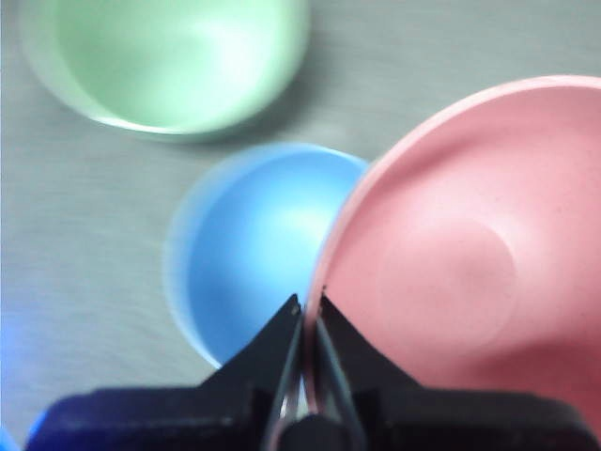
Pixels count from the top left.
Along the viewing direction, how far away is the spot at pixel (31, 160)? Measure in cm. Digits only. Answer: 29.4
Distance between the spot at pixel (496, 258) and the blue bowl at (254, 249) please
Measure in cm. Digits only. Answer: 16.2
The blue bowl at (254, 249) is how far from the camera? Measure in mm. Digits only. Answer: 289
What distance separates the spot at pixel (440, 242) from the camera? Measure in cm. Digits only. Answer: 17.2
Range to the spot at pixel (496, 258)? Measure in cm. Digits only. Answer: 17.4
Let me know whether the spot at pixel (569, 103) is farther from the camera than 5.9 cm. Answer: Yes.
